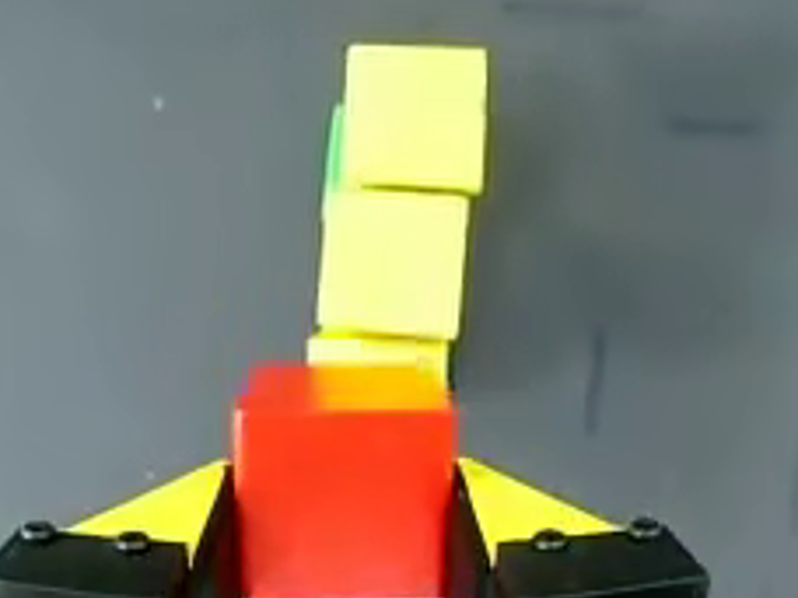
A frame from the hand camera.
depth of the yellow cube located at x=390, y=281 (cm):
15.6
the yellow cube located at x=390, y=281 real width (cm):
3.0
